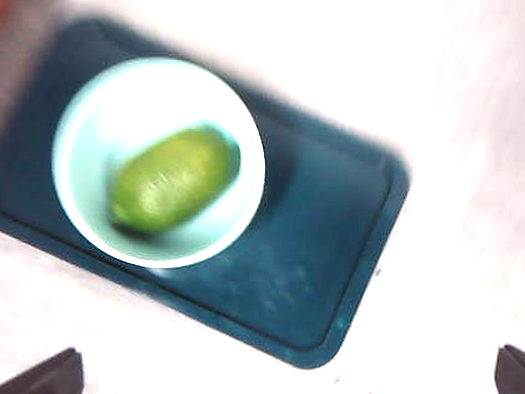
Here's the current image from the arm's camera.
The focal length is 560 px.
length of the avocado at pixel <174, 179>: 0.085 meters
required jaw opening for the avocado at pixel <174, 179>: 0.048 meters
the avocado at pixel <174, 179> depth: 0.334 meters
